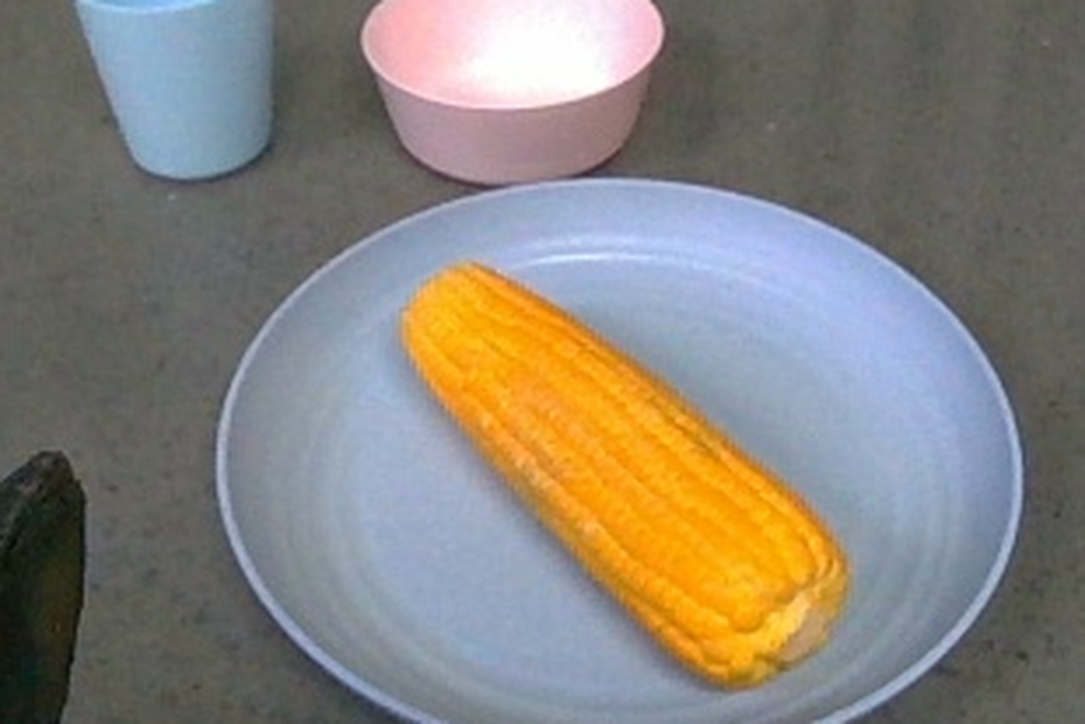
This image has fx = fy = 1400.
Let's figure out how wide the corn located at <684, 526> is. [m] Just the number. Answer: 0.047
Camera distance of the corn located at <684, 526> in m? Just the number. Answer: 0.338
